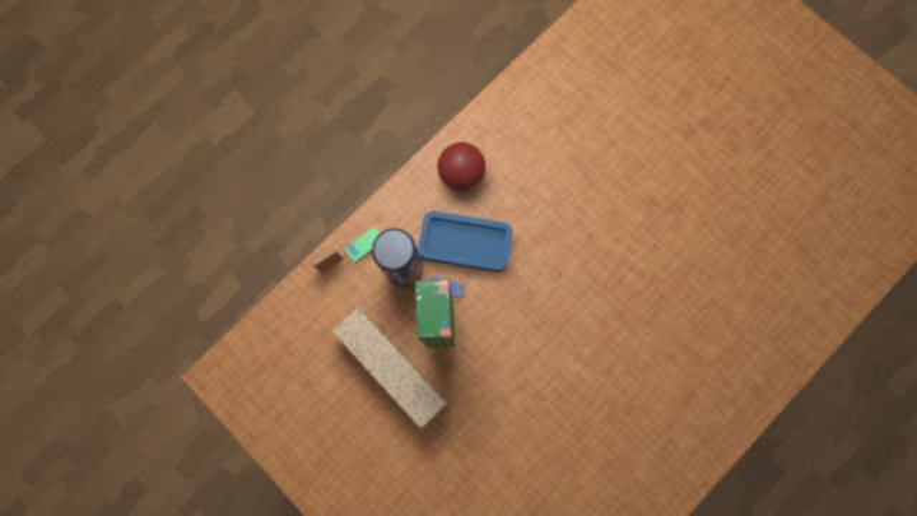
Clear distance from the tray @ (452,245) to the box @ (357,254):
2 inches
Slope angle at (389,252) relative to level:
0 deg
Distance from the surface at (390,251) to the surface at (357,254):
5 inches
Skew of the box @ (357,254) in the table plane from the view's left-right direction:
38 deg
